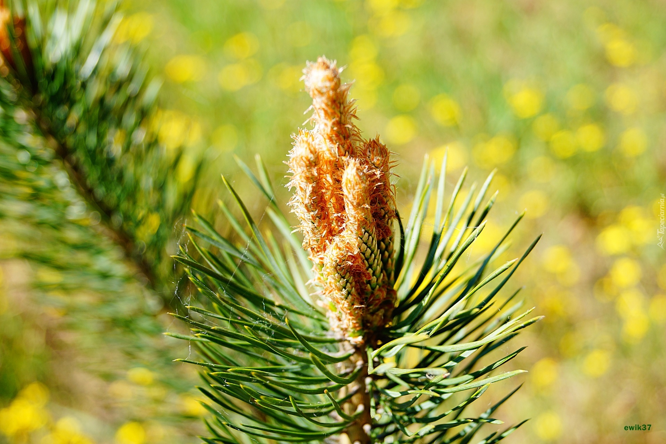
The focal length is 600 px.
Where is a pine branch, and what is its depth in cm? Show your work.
Position in the image: (347, 298)
Edges: (304, 71), (411, 442)
Size in the image = sqrt((411 - 304)^2 + (442 - 71)^2) = 386 px
Real size ≈ 11.0 cm
Distance = focal length * real size / size in the image = 600 * 11.0 / 386 = 17.1 cm
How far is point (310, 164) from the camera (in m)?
0.148
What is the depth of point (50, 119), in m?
0.235
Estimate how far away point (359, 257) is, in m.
0.157
